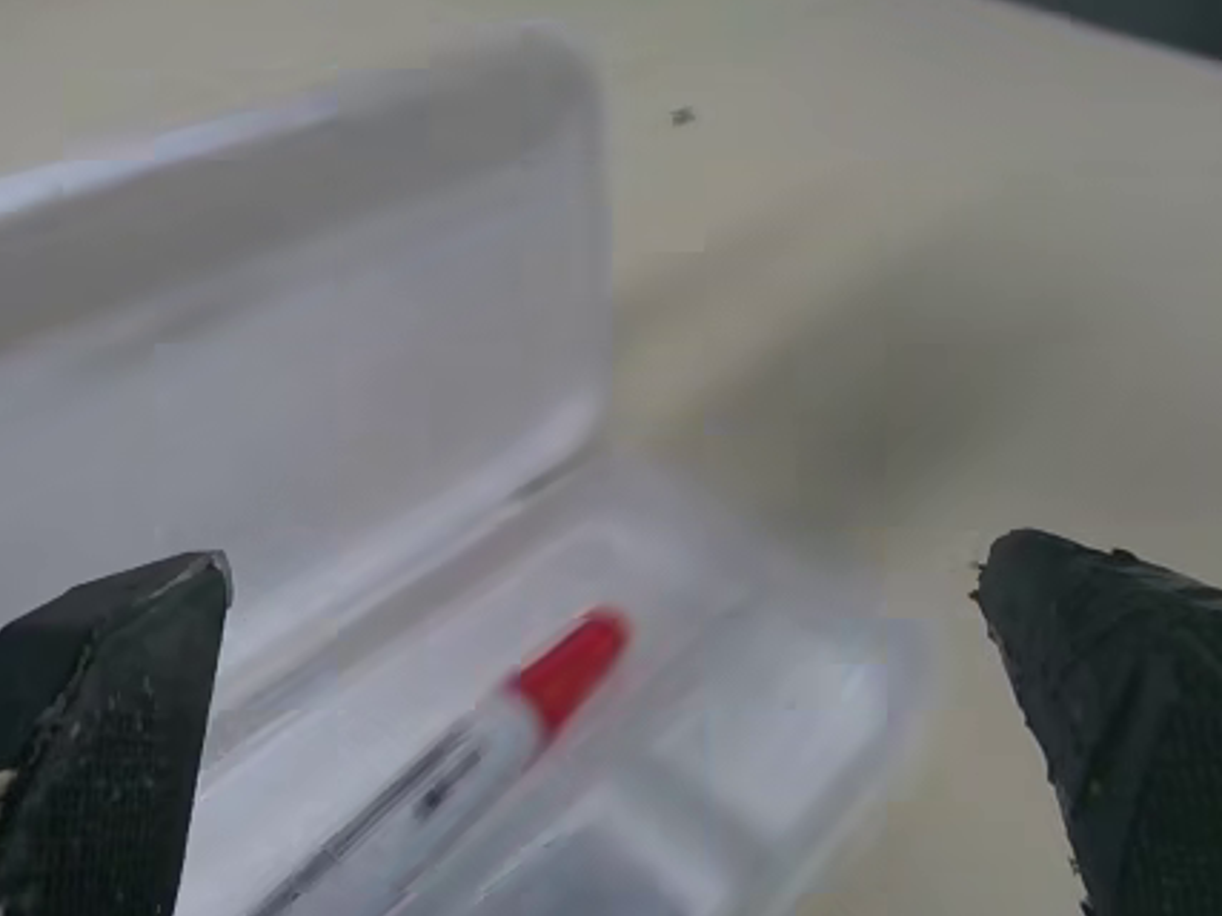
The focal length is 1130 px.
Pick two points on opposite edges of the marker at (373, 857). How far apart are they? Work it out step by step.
Real size ≈ 1.5 cm
Endpoints: (345, 828), (405, 890)
Size in the image = √((405 − 345)² + (890 − 828)²) = 86 px
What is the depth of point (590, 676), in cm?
22.2
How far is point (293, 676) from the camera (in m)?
0.217
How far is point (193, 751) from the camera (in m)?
0.093
